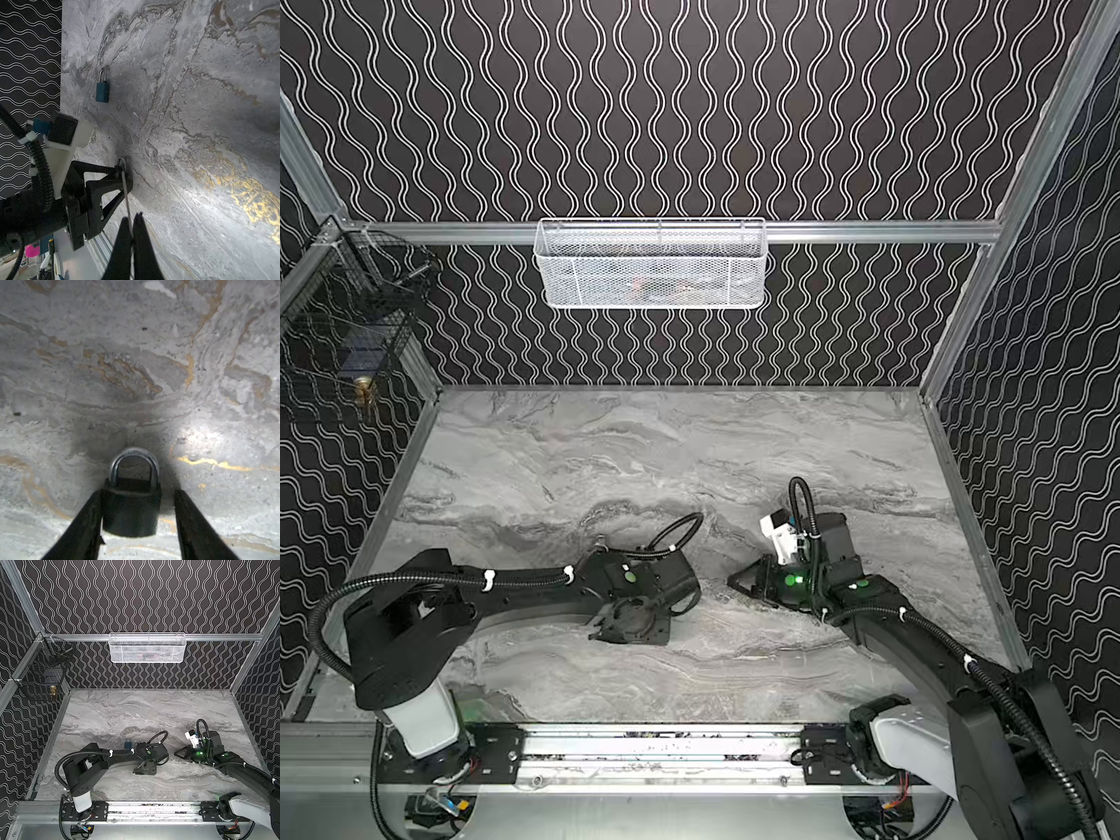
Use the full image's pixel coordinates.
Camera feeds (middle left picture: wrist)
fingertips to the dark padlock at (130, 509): 0.013 metres
